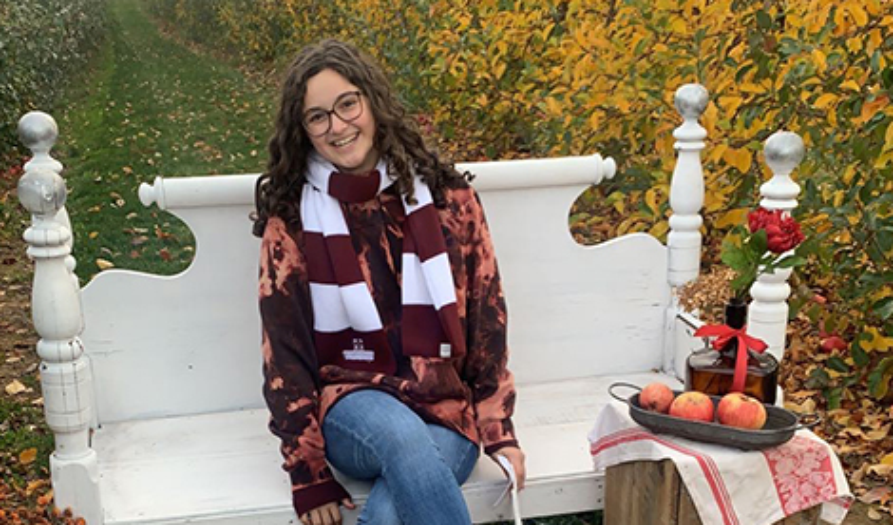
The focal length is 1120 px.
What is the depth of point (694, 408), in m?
2.164
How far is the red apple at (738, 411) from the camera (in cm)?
211.7
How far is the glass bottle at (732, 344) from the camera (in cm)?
229.5
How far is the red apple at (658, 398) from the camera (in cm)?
221.5
